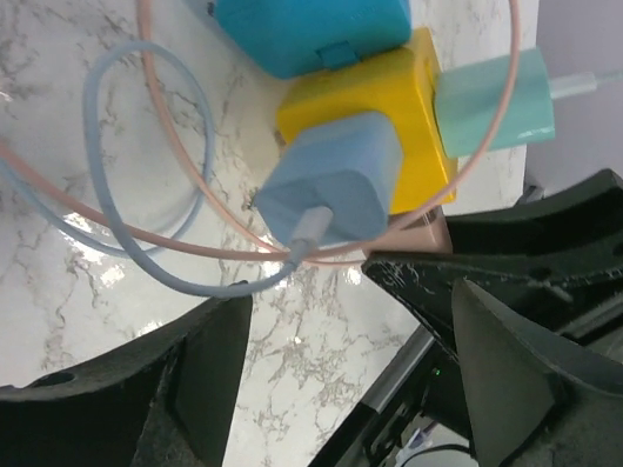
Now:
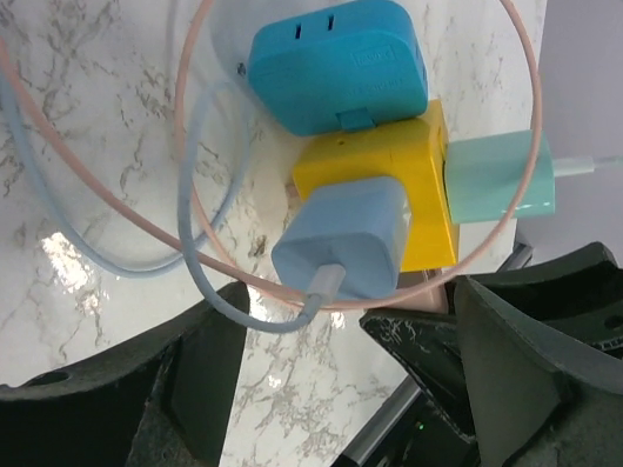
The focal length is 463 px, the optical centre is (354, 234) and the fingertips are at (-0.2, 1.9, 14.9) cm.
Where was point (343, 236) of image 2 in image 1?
[328, 176]
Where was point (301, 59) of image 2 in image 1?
out of view
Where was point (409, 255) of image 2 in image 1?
[401, 192]
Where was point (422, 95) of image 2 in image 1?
[404, 21]
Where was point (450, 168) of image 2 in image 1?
[441, 99]
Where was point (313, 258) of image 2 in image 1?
[297, 202]
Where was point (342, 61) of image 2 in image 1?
out of view
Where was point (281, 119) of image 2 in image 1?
[259, 61]
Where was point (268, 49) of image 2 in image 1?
out of view
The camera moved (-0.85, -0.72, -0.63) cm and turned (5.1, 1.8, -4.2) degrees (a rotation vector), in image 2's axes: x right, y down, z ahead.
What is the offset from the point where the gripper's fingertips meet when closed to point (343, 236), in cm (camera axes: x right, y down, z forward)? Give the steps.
In image 1: (328, 176)
Lens distortion: small
Without the rotation = (328, 176) rotated by (-5.1, -1.8, 4.2) degrees = (316, 215)
Disparity in x = 316 − 343 = -27 px
Pixels from centre = 316 − 354 = -38 px
Depth = (focal length × move right − pixels from centre × move ahead) ÷ disparity = (463 × (-0.85) − (-38) × (-0.63)) ÷ (-27) = (-393.55 − 23.94) ÷ (-27) = -417.49 ÷ (-27) = 15.5 cm
Right of the camera = (x − centre x) × depth ÷ focal length = (343 − 354) × 15.5 ÷ 463 = -0.4 cm
Down from the camera = (y − centre y) × depth ÷ focal length = (236 − 234) × 15.5 ÷ 463 = 0.1 cm
Offset = (right, down, depth) − fingertips = (-0.4, 0.1, 15.5) − (-0.2, 1.9, 14.9) = (-0.2, -1.8, 0.6) cm
Between the fingers? no
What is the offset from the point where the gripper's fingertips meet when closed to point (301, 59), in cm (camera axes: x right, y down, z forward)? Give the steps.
In image 1: out of view, so can't triangulate
Estimated depth ≈ 16.4 cm
Right of the camera = (x − centre x) × depth ÷ focal length = (301 − 354) × 16.4 ÷ 463 = -1.9 cm
Down from the camera = (y − centre y) × depth ÷ focal length = (59 − 234) × 16.4 ÷ 463 = -6.2 cm
Offset = (right, down, depth) − fingertips = (-1.9, -6.2, 16.4) − (-0.2, 1.9, 14.9) = (-1.7, -8.1, 1.5) cm
Between the fingers? no
